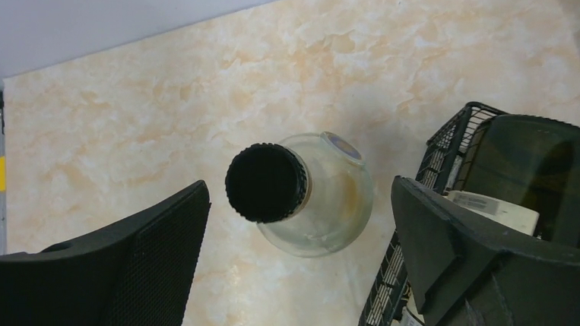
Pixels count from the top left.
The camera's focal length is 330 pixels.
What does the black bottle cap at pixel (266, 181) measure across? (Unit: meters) 0.028m wide.
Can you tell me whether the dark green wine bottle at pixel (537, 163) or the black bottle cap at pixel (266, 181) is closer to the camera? That would be the black bottle cap.
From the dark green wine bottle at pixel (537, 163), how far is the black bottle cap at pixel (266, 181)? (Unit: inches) 5.9in or so.
